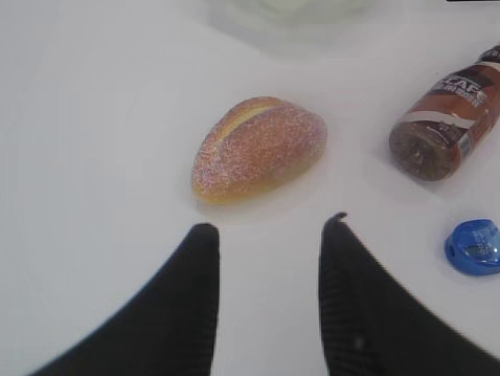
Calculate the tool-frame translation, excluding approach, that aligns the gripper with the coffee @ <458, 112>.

right by 14.4 centimeters, down by 5.8 centimeters

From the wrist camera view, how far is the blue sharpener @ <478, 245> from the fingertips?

29.1 centimeters

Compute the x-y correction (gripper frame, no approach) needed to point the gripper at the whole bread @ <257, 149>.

left by 0.6 centimeters, down by 7.1 centimeters

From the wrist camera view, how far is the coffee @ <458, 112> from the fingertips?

30.6 centimeters

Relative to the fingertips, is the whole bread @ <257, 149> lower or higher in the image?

higher

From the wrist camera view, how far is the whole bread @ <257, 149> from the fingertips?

23.5 centimeters

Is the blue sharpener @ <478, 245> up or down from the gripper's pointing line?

down

